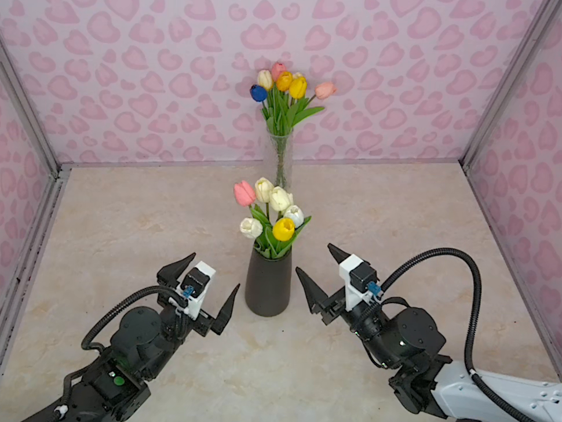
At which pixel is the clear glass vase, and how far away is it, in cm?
(280, 140), 103.8 cm
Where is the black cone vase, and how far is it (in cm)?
(267, 288), 92.5 cm
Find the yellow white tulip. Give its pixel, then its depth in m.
(265, 78), 0.964 m
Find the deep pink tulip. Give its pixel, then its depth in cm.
(245, 193), 76.1 cm
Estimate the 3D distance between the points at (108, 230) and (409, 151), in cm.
86.0
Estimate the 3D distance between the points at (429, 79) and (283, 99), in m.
0.39
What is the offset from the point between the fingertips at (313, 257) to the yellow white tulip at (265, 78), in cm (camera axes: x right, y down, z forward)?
-7.0, -36.9, 21.7
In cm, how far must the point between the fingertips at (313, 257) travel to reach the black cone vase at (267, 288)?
21.0
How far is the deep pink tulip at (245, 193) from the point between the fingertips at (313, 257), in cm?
16.0
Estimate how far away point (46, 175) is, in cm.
124.5
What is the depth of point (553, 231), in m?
0.96
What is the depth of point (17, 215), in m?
1.09
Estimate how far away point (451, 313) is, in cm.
62.2
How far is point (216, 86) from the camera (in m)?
1.07
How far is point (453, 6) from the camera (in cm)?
93.0
